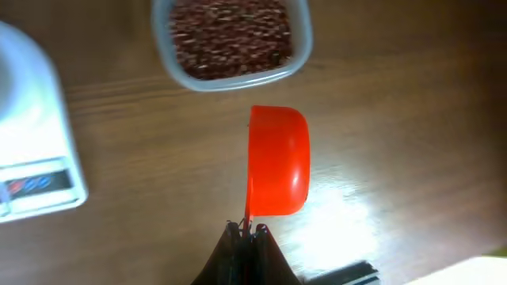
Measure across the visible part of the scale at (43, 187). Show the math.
Real size ≈ 18.2 cm
Opposite edges: (43, 53), (43, 213)
Size in pixels = 213 − 53 = 160 px
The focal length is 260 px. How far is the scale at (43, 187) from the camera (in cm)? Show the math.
Depth = focal length × real size / size in pixels = 260 × 18.2 / 160 = 29.6 cm
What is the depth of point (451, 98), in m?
0.421
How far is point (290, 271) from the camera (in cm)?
6.0
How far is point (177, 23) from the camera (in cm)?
27.8
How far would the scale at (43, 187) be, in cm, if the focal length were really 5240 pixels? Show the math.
Depth = focal length × real size / size in pixels = 5240 × 18.2 / 160 = 596.0 cm
